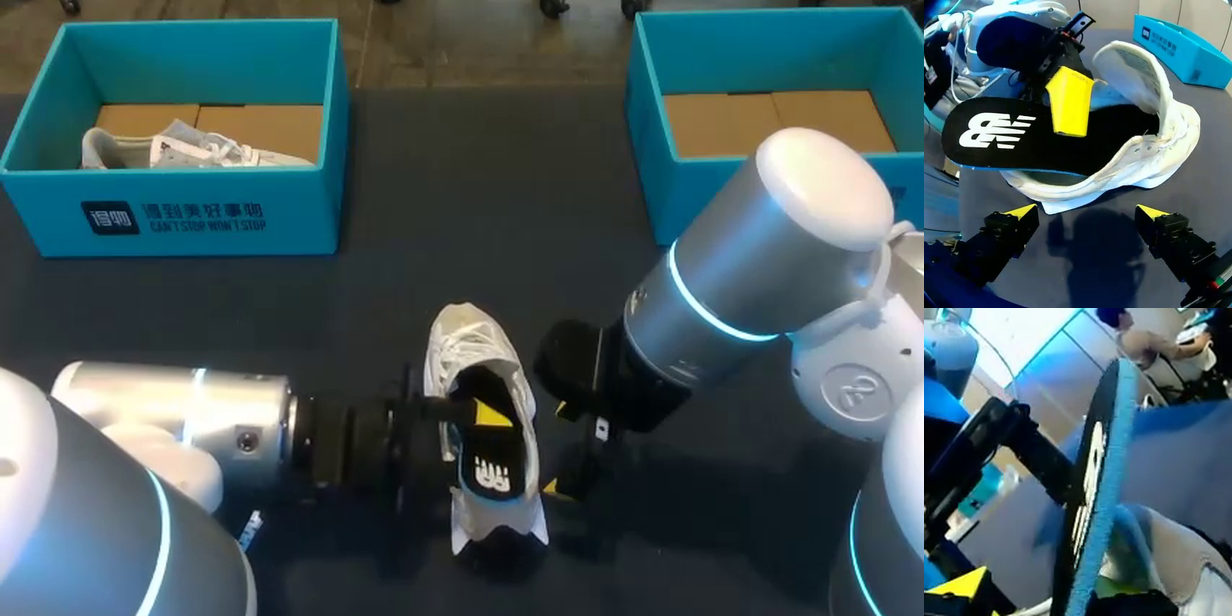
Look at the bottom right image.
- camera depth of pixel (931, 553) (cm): 17
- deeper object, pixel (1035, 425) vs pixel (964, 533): pixel (964, 533)
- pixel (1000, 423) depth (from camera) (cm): 15
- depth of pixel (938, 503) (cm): 17
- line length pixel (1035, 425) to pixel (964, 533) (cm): 169
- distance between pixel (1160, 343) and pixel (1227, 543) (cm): 175
